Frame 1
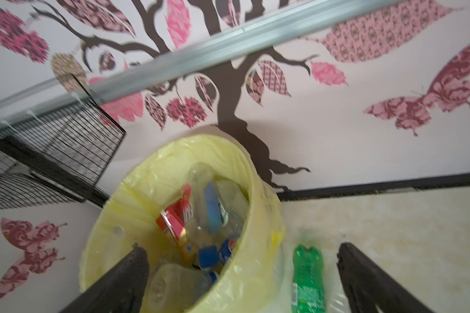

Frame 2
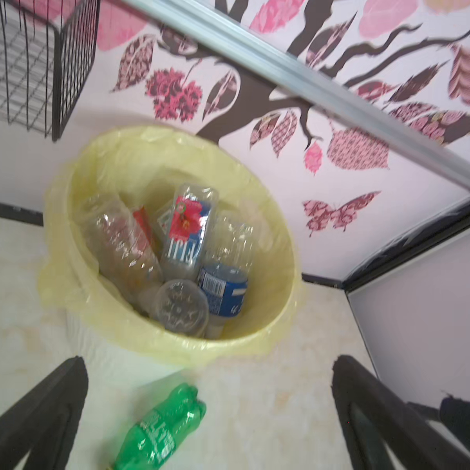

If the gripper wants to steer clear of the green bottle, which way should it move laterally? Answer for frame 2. Right.
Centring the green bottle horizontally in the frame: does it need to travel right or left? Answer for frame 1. Left.
